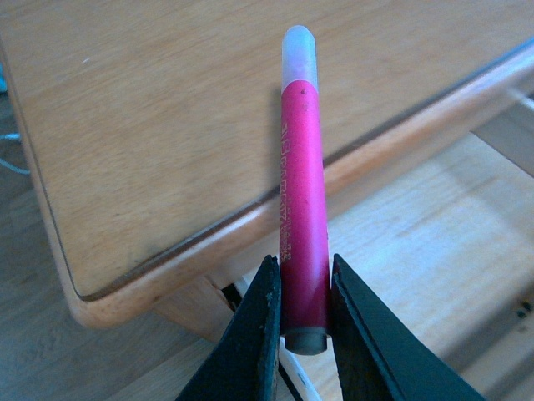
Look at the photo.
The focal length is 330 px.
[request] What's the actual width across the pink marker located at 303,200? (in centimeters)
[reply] roughly 1.4 cm
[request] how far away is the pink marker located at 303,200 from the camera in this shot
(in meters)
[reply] The pink marker located at 303,200 sits about 0.106 m away.
